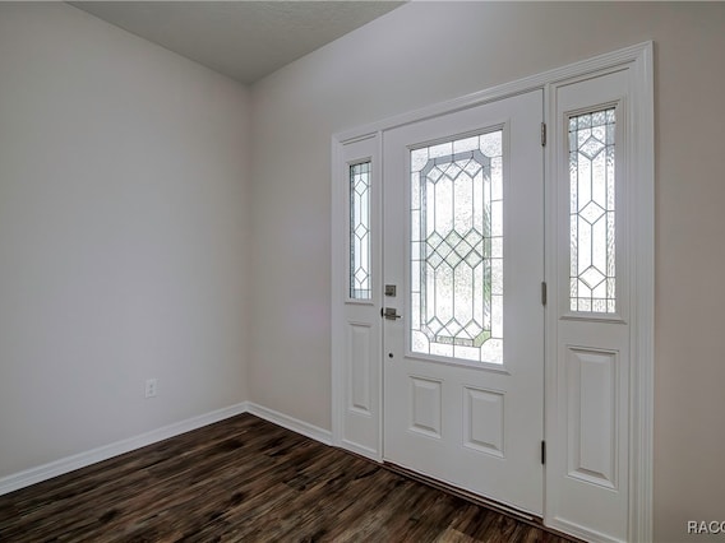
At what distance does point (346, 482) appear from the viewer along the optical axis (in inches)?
89.2

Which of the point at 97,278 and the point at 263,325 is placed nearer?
the point at 97,278

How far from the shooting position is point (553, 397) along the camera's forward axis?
181cm

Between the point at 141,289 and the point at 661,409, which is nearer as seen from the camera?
the point at 661,409

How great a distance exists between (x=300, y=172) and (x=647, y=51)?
7.19 feet

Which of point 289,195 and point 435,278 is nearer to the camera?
point 435,278

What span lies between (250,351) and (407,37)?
2.70 metres

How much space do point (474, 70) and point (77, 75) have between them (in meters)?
2.43

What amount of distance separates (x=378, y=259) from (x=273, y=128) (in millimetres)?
1573

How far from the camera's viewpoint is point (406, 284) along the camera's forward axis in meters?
2.34

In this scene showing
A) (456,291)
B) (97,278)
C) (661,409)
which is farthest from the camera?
(97,278)

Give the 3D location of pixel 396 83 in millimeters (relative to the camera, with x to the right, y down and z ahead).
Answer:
(214, -1172, 2395)

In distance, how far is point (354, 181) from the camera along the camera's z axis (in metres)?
2.67

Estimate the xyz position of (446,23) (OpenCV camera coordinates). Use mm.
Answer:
(476, -1403, 2166)

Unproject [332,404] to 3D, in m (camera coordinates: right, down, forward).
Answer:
(-0.21, 0.94, 2.73)

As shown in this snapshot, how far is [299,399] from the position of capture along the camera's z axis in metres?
3.00

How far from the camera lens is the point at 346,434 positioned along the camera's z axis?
2.67m

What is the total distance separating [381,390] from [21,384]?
209 centimetres

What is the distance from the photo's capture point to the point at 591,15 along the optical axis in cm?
172

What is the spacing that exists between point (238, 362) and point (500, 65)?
2.94 m

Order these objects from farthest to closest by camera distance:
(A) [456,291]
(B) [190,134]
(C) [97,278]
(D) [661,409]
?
(B) [190,134]
(C) [97,278]
(A) [456,291]
(D) [661,409]

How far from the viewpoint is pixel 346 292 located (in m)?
2.68

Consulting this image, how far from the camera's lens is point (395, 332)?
240 centimetres
